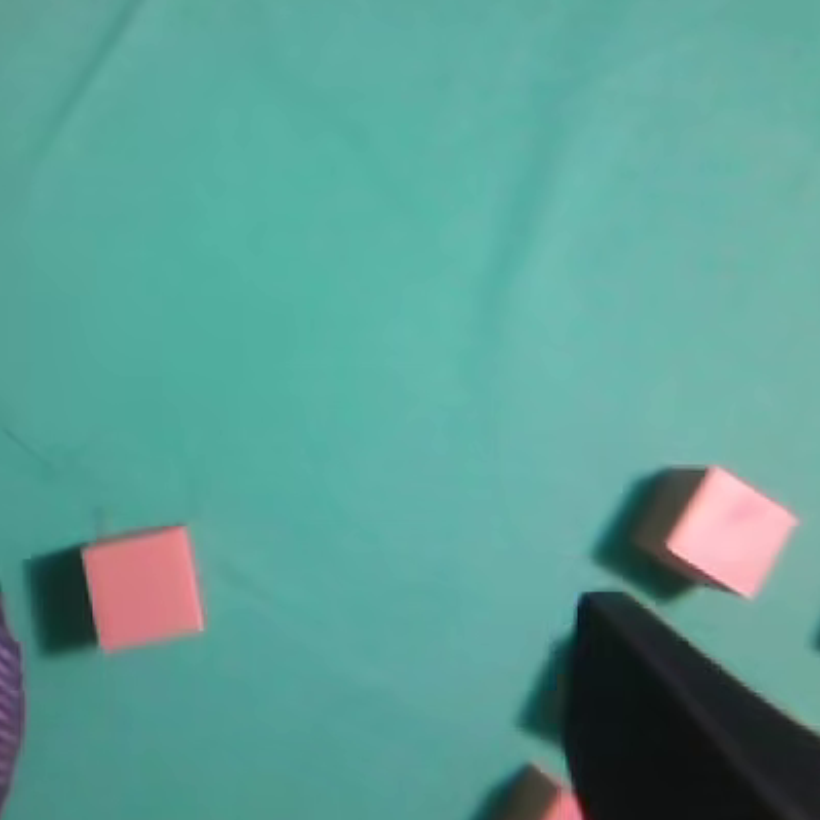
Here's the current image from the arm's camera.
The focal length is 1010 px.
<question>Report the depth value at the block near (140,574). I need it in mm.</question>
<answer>284 mm</answer>
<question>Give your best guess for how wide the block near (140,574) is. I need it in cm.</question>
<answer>3.0 cm</answer>
